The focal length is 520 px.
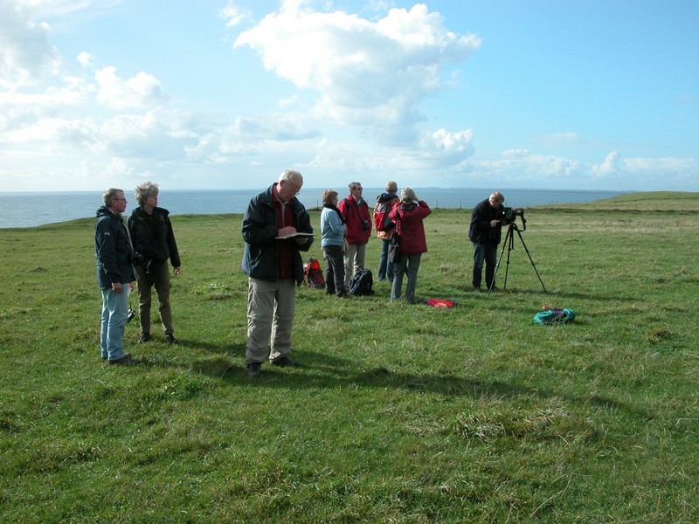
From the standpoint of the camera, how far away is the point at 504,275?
14.3m

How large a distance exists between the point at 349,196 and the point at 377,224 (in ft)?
3.02

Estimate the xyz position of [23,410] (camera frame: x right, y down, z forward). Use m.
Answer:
(-3.60, 1.64, 5.77)

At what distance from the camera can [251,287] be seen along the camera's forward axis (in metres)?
6.97

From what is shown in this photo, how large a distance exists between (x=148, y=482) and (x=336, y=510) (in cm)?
162

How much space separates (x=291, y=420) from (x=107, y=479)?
5.82 ft

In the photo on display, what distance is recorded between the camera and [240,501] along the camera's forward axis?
13.2 feet

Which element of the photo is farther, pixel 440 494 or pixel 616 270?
pixel 616 270

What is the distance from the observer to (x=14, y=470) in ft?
15.0

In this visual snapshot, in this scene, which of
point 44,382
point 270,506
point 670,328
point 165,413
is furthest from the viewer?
point 670,328

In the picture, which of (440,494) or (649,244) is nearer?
(440,494)

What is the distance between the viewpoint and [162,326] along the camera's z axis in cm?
948

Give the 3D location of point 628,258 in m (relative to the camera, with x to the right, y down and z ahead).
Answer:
(9.29, -0.13, 17.39)

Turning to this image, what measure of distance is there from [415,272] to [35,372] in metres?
6.98

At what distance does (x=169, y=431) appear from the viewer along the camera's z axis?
517 centimetres

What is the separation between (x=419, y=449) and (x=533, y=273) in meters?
11.1

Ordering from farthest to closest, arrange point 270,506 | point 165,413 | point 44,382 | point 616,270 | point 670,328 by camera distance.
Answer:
point 616,270 → point 670,328 → point 44,382 → point 165,413 → point 270,506

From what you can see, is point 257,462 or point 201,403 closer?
point 257,462

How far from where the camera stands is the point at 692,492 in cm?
404

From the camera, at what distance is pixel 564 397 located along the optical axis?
5863 millimetres

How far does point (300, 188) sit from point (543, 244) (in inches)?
684

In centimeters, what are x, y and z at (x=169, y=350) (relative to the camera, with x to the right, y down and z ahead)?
(-274, 135, 796)

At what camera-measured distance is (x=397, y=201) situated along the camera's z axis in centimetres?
1159
